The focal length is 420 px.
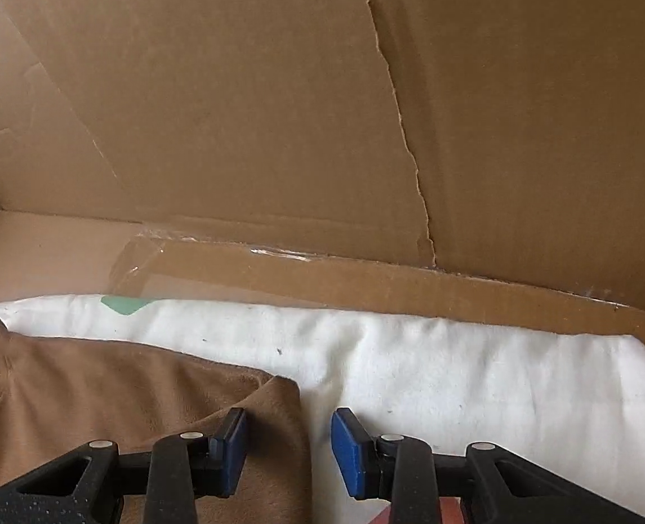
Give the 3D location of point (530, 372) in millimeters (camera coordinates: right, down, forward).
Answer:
(83, 41, 146)

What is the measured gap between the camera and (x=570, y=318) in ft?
0.55

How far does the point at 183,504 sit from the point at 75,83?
22.4cm

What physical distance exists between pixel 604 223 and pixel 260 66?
142 mm

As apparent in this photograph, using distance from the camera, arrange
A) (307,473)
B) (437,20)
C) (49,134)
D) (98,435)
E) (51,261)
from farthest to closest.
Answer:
(51,261) → (49,134) → (98,435) → (307,473) → (437,20)

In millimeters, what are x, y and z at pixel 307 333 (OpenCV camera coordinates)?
(-7, 32, 187)

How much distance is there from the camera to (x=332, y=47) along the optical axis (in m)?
0.13

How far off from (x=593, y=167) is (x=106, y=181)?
0.918 feet

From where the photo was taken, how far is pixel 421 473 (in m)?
0.07

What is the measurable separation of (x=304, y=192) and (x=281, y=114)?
4.6 cm

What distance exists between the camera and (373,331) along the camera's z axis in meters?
0.18

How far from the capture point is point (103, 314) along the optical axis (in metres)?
0.23

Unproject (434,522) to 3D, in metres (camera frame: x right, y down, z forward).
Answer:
(0.019, 0.042, 0.057)

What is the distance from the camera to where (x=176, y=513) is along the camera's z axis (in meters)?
0.06

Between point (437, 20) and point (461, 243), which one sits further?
point (461, 243)

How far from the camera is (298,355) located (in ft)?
0.59

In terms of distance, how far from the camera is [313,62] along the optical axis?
0.448 ft

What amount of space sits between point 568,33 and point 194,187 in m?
0.20

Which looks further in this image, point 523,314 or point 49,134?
point 49,134

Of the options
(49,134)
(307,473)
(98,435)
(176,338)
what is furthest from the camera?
(49,134)

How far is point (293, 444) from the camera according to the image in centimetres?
14.6

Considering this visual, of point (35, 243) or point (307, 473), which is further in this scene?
point (35, 243)

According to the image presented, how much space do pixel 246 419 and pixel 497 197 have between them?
128 millimetres
